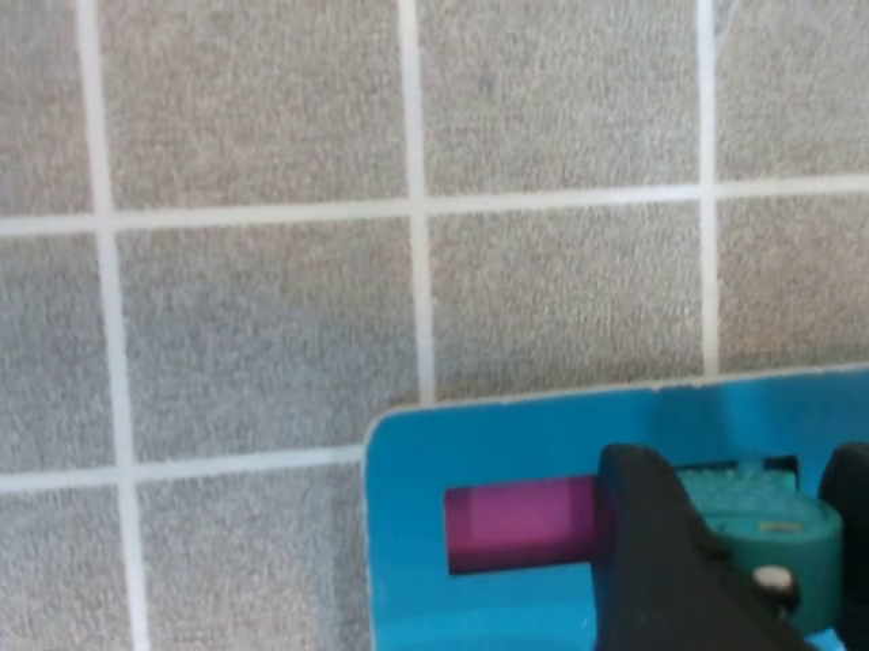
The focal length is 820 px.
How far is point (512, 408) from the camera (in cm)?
12.7
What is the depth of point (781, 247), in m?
0.134
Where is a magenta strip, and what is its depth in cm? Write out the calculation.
Location: (523, 524)
Opposite edges: (518, 482), (526, 567)
Size in pixels = √((526 - 518)² + (567 - 482)²) = 85 px
Real size ≈ 1.4 cm
Depth = focal length × real size / size in pixels = 820 × 1.4 / 85 = 13.5 cm
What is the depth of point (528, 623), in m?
0.130
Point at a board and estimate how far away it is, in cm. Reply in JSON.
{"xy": [409, 544], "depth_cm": 12.7}
